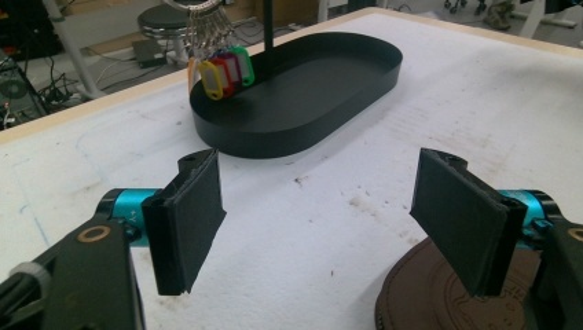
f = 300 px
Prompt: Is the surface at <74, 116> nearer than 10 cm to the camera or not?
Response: no

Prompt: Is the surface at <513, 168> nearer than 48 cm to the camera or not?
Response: yes

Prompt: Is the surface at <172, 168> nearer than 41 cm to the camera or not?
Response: yes

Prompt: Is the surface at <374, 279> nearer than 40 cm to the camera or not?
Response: yes

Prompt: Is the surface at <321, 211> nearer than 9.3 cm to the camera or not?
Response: no

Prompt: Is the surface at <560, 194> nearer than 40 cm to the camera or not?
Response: yes

